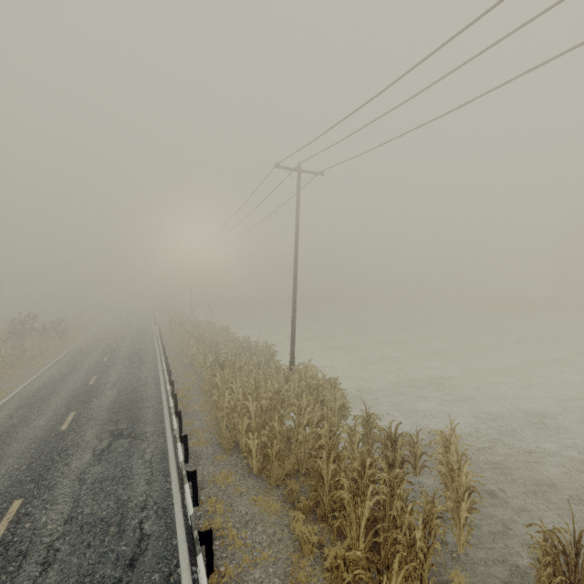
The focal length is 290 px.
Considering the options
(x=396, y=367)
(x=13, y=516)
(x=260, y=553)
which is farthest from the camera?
(x=396, y=367)

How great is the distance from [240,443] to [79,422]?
7.03m

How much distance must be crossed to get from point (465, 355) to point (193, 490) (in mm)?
22930

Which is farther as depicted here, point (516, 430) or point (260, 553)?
point (516, 430)

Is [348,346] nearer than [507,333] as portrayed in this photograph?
Yes

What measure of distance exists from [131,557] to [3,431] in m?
9.71

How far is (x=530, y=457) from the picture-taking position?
30.9 feet

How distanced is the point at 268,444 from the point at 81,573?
447 centimetres

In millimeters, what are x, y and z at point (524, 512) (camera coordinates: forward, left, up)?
(7254, -5769, -5474)

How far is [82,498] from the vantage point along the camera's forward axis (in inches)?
294

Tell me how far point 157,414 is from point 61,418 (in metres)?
3.88

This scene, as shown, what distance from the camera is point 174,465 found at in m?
8.90

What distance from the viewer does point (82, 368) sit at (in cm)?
1994

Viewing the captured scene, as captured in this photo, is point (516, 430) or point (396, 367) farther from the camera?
point (396, 367)

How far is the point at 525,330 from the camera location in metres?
32.3

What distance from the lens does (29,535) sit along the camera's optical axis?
21.0 ft

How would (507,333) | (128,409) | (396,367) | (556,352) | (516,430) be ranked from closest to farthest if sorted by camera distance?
(516,430) → (128,409) → (396,367) → (556,352) → (507,333)

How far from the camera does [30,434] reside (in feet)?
35.7

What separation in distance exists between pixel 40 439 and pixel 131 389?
5068 mm

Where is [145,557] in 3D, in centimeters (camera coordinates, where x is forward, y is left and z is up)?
(586, 294, -532)

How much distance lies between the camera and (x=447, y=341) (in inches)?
1129
